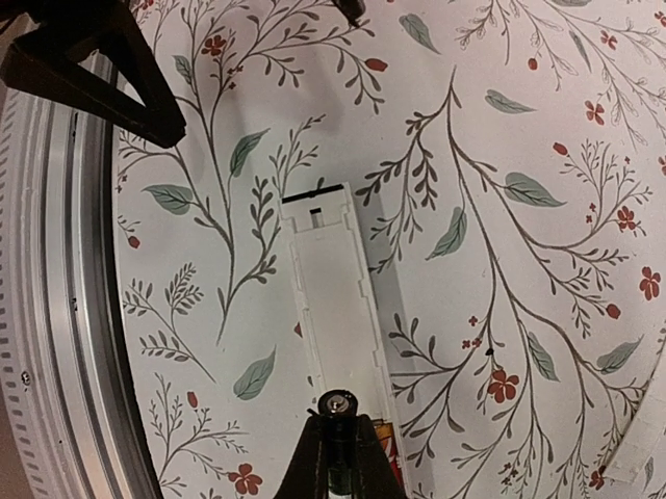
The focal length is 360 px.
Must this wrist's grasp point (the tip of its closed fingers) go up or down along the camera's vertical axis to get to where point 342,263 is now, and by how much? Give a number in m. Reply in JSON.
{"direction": "up", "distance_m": 0.046}

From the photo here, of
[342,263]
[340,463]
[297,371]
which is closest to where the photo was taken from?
[340,463]

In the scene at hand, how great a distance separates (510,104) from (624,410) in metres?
0.17

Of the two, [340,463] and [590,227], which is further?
[590,227]

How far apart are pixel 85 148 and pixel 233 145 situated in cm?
11.2

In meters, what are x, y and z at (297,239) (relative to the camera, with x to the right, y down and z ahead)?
(-0.014, -0.003, 0.133)

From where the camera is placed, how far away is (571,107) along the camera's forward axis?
0.14 meters

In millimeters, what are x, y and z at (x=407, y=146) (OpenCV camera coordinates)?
(33, -46, 155)

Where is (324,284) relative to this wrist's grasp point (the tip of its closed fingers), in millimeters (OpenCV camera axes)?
(-5, -39, 36)

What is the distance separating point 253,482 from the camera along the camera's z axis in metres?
0.15

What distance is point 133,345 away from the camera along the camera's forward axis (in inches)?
6.42

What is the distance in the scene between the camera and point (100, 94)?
0.10 meters

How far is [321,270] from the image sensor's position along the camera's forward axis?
13.0 cm

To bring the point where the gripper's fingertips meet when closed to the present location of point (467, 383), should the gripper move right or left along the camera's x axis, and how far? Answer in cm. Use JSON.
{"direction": "right", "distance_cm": 5.6}

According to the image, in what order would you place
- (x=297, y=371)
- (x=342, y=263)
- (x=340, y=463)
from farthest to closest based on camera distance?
(x=297, y=371), (x=342, y=263), (x=340, y=463)

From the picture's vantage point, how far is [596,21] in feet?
0.48

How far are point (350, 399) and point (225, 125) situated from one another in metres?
0.14

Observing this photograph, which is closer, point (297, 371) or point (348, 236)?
point (348, 236)

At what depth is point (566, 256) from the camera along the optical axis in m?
0.14

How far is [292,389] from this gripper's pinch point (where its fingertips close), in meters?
0.06

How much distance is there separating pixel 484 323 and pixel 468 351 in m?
0.01

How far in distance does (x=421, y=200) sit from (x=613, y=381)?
0.13 m

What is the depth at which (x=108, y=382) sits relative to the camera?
168mm

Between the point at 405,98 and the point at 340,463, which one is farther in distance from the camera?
the point at 405,98

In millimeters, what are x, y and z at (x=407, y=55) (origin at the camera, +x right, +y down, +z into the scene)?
(37, -97, 160)

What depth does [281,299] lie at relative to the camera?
15.5 centimetres

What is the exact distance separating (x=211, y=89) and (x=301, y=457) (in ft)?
0.58
